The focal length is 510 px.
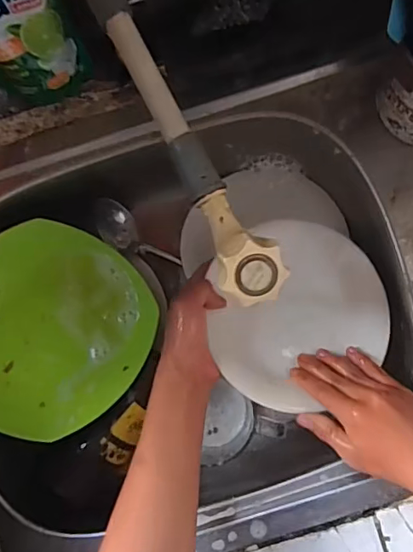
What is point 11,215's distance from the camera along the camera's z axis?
0.569 metres

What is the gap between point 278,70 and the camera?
549 millimetres

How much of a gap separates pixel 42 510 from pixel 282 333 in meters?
0.305

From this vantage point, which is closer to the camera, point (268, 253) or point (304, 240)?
point (268, 253)

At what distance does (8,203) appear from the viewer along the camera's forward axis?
1.854 feet

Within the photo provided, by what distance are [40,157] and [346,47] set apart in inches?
13.42

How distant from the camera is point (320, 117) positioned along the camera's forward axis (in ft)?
1.765

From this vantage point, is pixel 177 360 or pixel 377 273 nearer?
pixel 177 360

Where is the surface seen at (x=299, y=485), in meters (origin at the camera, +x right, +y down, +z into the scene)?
(0.091, 0.204, 0.485)

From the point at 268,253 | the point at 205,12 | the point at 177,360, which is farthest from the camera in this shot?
the point at 205,12

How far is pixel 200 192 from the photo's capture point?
41.3 cm

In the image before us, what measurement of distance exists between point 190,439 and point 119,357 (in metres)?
0.159

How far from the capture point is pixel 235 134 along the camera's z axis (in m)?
0.602

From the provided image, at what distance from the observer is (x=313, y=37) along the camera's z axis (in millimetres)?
529

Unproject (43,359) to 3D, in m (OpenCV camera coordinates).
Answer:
(-0.179, 0.093, 0.577)

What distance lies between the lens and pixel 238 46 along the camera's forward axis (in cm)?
52.9

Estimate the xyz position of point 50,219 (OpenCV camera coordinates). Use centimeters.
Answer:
(-17.2, -6.2, 58.5)

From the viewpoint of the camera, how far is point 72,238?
0.592 m

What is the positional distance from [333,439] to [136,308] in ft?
0.838

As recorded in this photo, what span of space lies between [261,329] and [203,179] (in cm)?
18.0

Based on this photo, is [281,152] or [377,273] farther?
[281,152]

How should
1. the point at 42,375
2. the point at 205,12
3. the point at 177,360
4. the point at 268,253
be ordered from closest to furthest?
the point at 268,253, the point at 177,360, the point at 205,12, the point at 42,375

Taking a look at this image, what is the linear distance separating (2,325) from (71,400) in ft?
0.374
